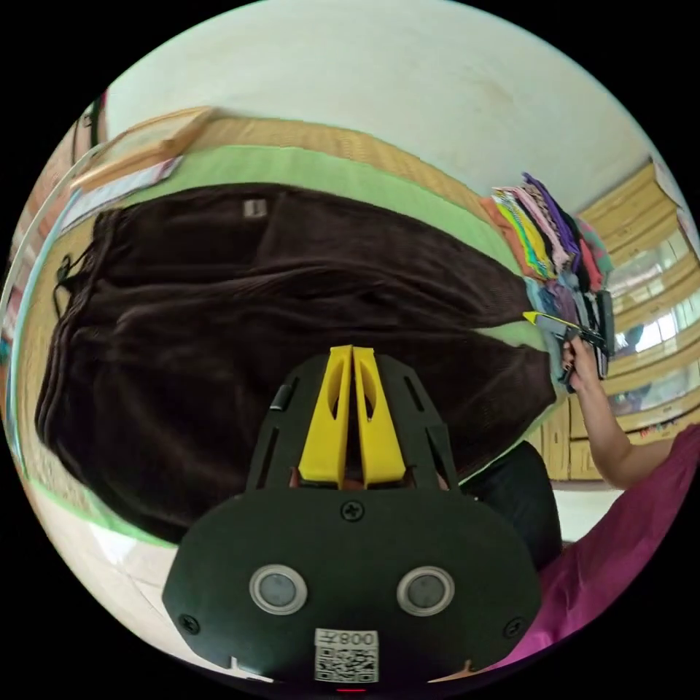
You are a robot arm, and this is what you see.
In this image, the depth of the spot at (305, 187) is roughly 14.7 inches.
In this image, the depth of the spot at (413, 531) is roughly 1.7 inches.
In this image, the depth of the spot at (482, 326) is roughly 17.6 inches.
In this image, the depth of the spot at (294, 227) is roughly 13.1 inches.
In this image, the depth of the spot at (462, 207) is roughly 26.6 inches.
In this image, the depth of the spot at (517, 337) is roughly 20.2 inches.
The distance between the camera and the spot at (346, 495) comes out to 2.0 inches.
